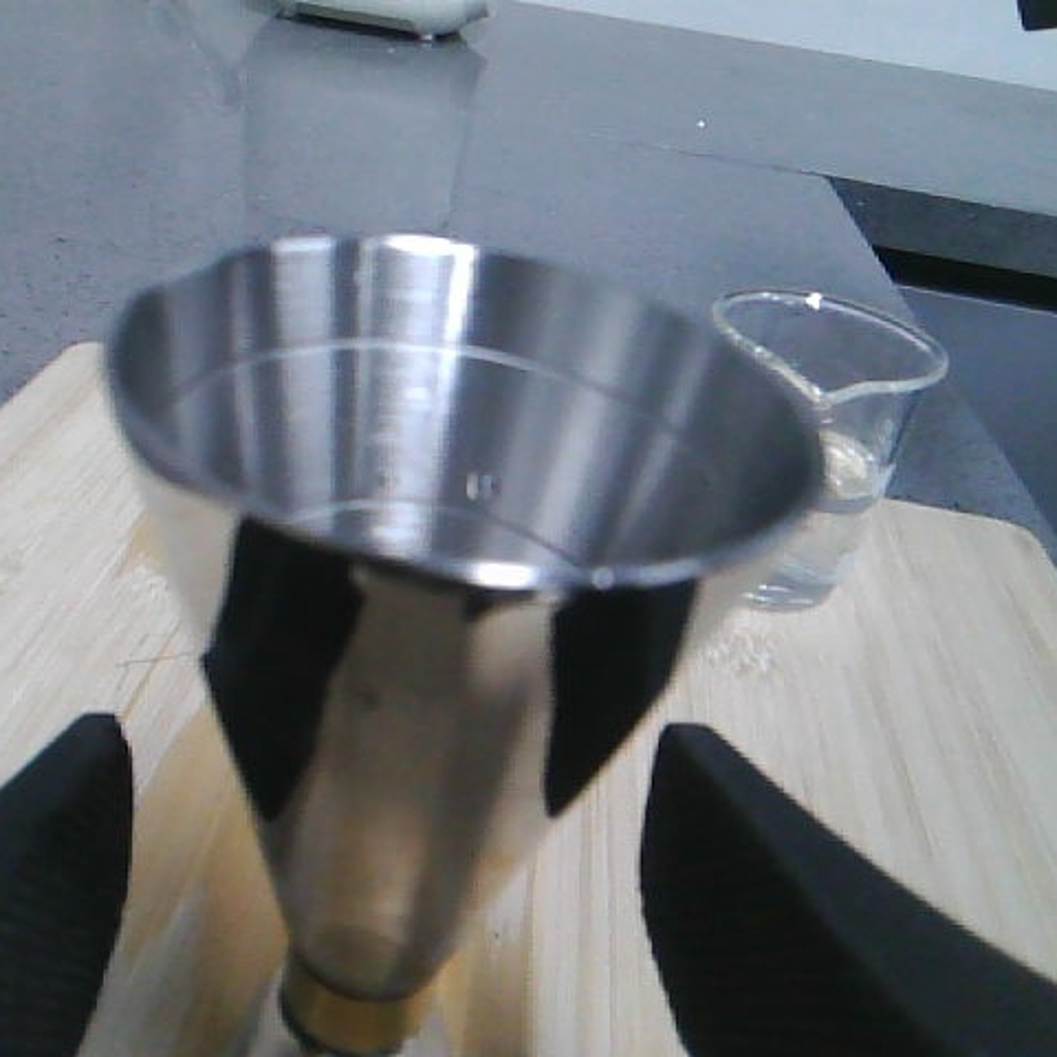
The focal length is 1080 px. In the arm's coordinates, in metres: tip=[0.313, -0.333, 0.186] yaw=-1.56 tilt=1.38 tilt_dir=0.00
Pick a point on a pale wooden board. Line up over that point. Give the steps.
Pale wooden board: at (928, 705)
Going straight down, the gripper lands at: (393, 793)
Error right in the image ~ 0.118 m
Error up in the image ~ 0.089 m
Image right, in the arm's axes = (cos(yaw), sin(yaw)) = (cos(-1.56), sin(-1.56)) = (0.011, -1.000)
Image up, in the arm's axes = (-sin(yaw), cos(yaw)) = (1.000, 0.011)
Move = error right * image right + error up * image up = 0.118 * (0.011, -1.000) + 0.089 * (1.000, 0.011) = (0.090, -0.117) m
Target = tip + move = (0.313, -0.333) + (0.090, -0.117) = (0.403, -0.450) m
Length of the move = sqrt(0.090**2 + (-0.117)**2) = 0.148 m
Lined up already (within 0.02 m)? 0.148 >= 0.02, so no
